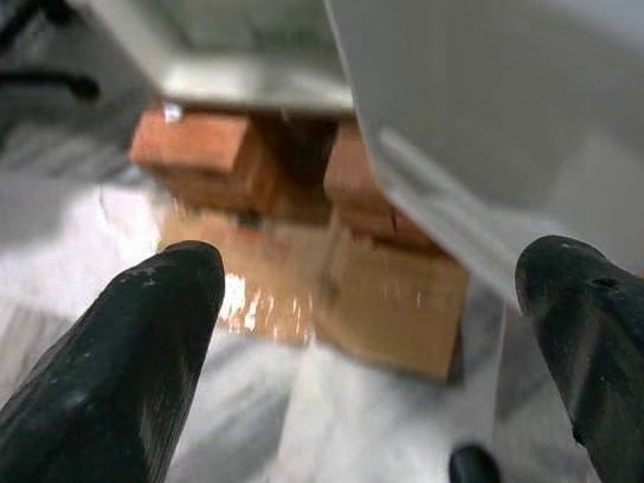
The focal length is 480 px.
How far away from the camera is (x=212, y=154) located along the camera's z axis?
0.783 m

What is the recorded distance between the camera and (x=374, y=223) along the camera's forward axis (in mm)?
779

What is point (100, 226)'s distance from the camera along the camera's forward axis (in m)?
1.028

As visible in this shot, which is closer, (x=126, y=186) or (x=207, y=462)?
(x=207, y=462)

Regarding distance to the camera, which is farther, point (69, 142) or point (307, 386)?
point (69, 142)

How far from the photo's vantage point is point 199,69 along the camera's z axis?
2.607 ft

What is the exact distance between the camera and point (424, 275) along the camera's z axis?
80.5 cm

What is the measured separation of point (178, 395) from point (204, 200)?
2.851 ft

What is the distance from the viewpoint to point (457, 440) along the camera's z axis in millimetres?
696

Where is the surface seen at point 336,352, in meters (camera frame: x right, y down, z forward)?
(0.025, 0.185, 0.801)

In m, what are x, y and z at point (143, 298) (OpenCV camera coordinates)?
(-0.026, 0.008, 0.071)

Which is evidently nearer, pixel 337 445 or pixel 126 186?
pixel 337 445

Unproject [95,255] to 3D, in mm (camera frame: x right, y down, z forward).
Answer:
(-462, 28, 1003)

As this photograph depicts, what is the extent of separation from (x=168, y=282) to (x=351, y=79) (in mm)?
351

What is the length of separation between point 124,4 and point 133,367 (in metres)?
0.758

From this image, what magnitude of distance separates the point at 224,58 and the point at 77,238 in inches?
20.41

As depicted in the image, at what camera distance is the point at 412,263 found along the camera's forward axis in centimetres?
82.0

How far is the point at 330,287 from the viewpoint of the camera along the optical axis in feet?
2.765

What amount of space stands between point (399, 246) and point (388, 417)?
281 millimetres

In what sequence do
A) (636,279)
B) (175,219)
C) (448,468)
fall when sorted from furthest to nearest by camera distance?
(175,219), (448,468), (636,279)

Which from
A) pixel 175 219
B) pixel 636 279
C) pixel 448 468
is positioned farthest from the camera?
pixel 175 219

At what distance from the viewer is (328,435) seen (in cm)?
75.4
